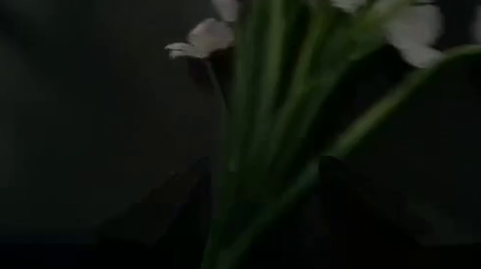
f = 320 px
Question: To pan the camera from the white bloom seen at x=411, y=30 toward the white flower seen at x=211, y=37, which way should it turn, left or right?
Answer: left

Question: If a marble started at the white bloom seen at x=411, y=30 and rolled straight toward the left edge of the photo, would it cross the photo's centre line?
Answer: yes

